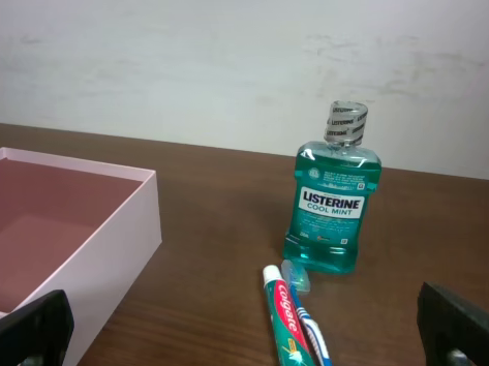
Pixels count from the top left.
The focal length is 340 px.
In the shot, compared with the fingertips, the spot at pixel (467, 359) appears lower.
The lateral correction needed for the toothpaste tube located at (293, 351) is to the right.
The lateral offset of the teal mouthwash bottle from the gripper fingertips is 9.4 cm to the right.
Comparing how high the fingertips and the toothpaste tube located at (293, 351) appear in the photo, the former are higher.
